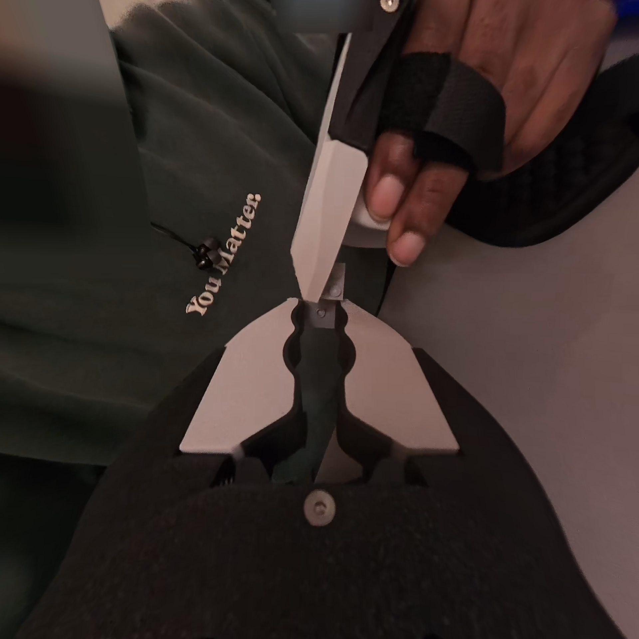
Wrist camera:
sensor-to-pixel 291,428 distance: 3 inches
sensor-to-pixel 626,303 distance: 7 inches
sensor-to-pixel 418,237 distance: 4 inches
